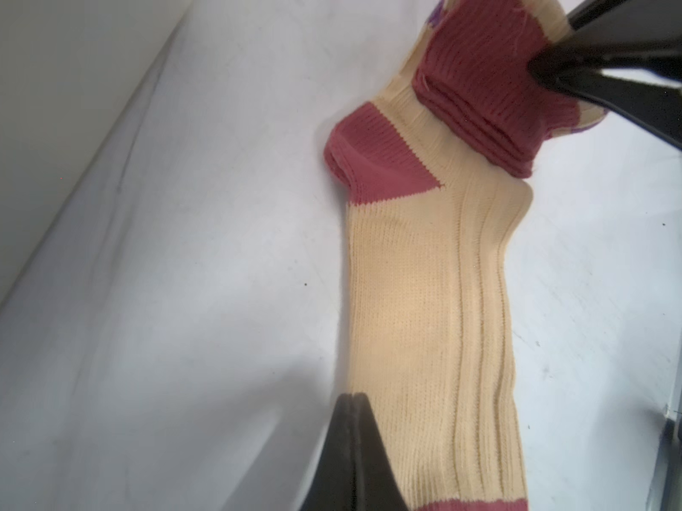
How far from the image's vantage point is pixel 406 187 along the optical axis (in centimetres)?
12.6

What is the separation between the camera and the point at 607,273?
0.17 metres

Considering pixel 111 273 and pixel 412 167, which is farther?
pixel 412 167

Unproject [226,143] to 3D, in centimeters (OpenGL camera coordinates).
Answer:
(-4.4, 4.1, -11.2)

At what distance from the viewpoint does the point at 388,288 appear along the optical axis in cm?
11.7

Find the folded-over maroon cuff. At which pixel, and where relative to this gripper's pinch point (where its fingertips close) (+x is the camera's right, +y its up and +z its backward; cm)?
(484, 79), offset (6.1, 12.3, -3.0)

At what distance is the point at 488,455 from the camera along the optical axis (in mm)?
117

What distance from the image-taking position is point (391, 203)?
0.12 m

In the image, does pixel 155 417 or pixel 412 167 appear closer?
pixel 155 417

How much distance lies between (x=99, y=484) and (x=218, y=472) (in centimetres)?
3.1

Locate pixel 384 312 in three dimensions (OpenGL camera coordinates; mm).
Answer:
(18, -21, -115)

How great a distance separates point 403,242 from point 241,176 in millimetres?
70

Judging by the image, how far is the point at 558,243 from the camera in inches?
6.35

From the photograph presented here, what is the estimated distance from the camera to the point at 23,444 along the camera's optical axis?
0.08 m

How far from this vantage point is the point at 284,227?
0.373ft

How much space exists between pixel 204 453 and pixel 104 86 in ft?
0.40

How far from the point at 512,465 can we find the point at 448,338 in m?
0.06

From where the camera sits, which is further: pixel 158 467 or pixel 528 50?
pixel 528 50
